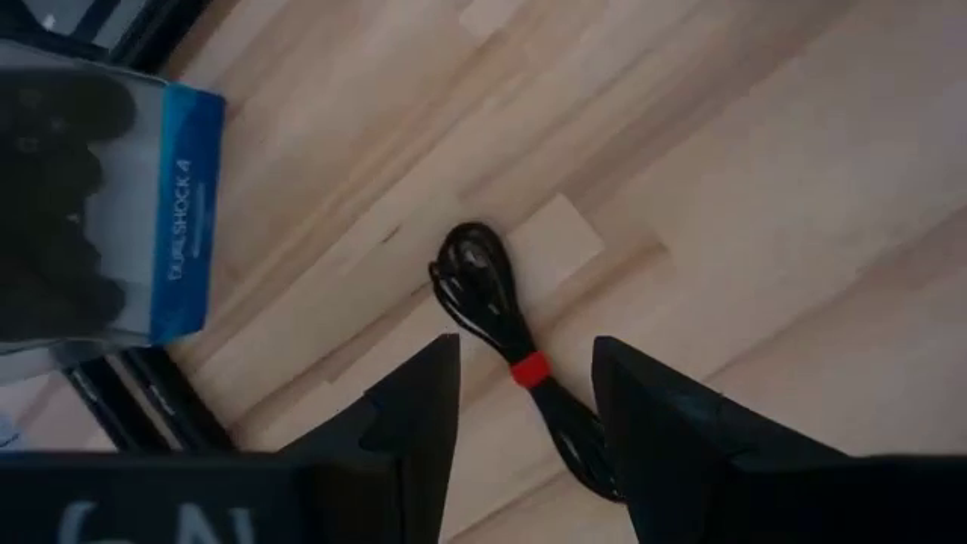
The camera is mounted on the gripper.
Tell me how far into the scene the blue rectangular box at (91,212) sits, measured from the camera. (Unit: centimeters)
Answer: 28.6
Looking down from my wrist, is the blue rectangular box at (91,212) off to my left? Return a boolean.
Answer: True
